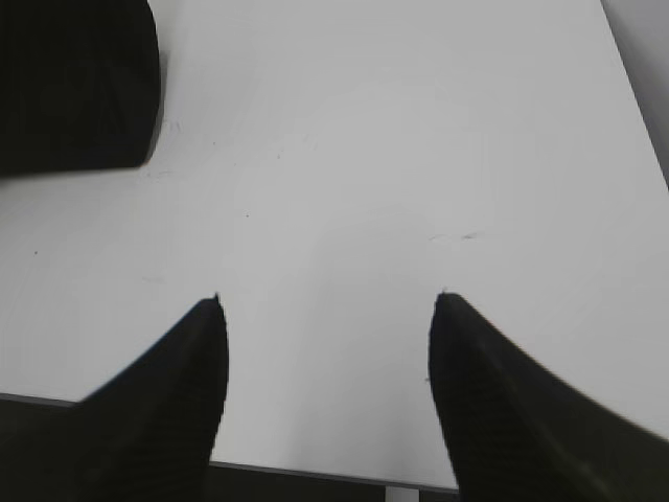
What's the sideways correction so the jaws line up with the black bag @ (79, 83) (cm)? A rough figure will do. Left 17 centimeters.
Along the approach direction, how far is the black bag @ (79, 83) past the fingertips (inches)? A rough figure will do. About 11 inches.
